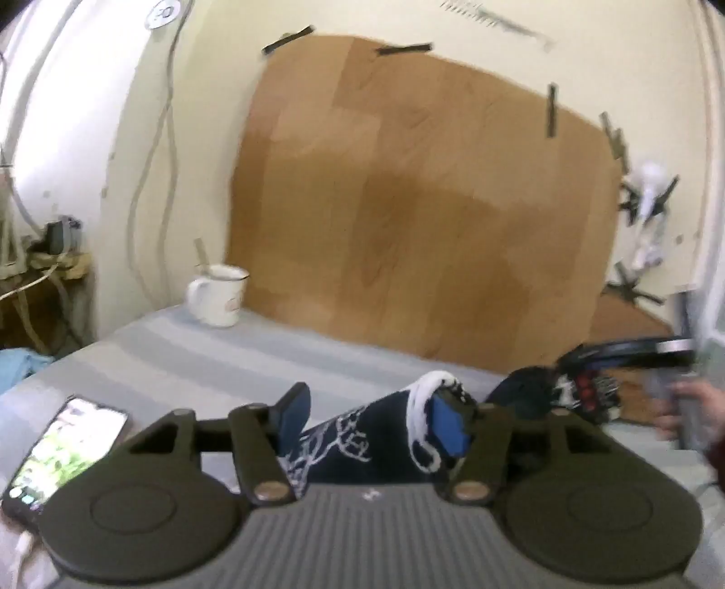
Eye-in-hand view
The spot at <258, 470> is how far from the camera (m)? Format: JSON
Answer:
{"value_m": 0.067}
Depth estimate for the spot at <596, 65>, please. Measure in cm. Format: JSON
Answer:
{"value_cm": 45.8}
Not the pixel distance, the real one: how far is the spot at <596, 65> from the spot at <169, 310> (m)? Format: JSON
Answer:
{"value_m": 0.986}
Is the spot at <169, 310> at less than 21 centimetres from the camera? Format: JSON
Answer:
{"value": false}
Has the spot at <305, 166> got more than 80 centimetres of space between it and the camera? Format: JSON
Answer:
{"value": false}
